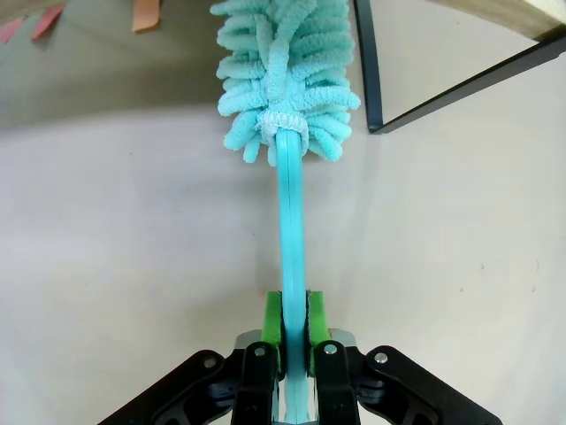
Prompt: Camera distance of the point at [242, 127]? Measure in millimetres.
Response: It's 131 millimetres away.

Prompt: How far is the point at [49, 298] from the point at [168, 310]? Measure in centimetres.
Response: approx 9.7 centimetres

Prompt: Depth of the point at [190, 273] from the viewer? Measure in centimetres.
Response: Looks like 19.8 centimetres.

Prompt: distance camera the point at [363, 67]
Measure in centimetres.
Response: About 20.5 centimetres.

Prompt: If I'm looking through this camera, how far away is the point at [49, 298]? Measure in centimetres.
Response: 18.4 centimetres, roughly.

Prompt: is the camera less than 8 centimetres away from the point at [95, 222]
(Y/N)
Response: N

